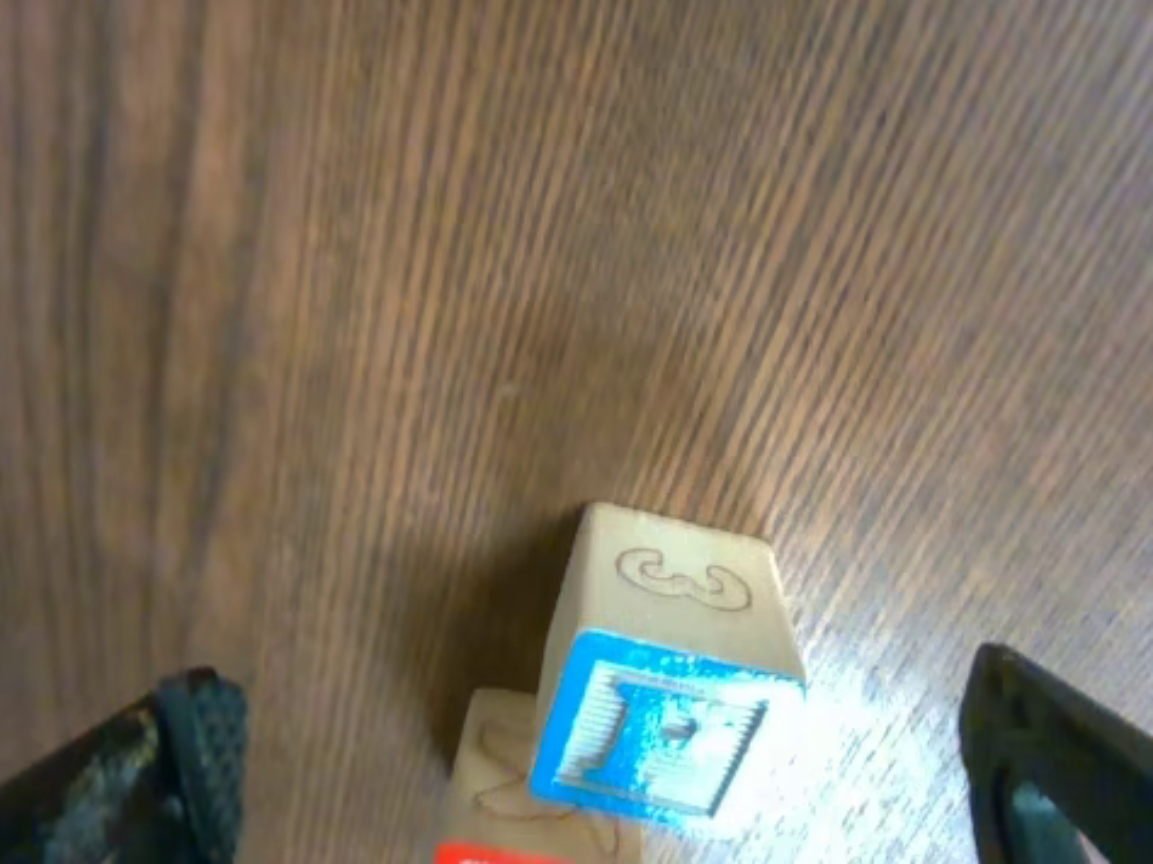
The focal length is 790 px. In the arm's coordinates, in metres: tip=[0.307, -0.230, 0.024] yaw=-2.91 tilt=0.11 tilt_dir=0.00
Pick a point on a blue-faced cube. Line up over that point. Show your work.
Blue-faced cube: pixel (666, 697)
Spot straight below the gripper: (571, 694)
Gap right in the picture ≈ 0.011 m
Gap up in the picture ≈ 0.000 m
Picture right, in the arm's axes = (cos(yaw), sin(yaw)) = (cos(-2.91), sin(-2.91)) = (-0.973, -0.230)
Picture up, in the arm's axes = (-sin(yaw), cos(yaw)) = (0.230, -0.973)
Move = gap right × picture right + gap up × picture up = 0.011 × (-0.973, -0.230) + 0.000 × (0.230, -0.973) = (-0.011, -0.003) m
Target = tip + move = (0.307, -0.230) + (-0.011, -0.003) = (0.296, -0.233) m
Length of the move = √((-0.011)² + (-0.003)²) = 0.011 m
Lined up to begin with (within 0.02 m)? 0.011 < 0.02, so yes
